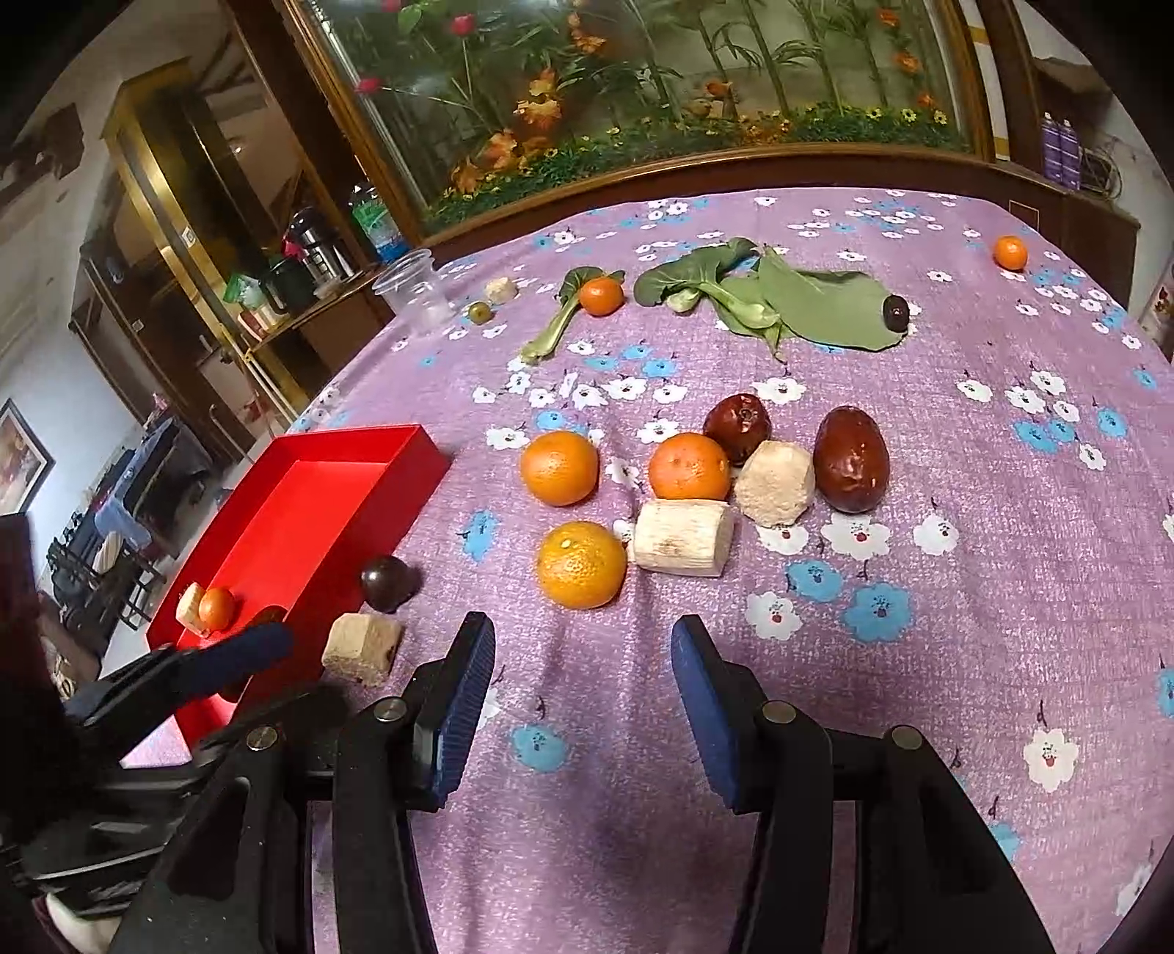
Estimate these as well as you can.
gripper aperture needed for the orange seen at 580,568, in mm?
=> around 33 mm
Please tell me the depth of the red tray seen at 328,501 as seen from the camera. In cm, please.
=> around 29.8 cm
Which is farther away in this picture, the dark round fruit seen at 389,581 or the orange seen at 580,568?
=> the dark round fruit
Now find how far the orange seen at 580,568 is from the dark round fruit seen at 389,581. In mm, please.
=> around 100 mm
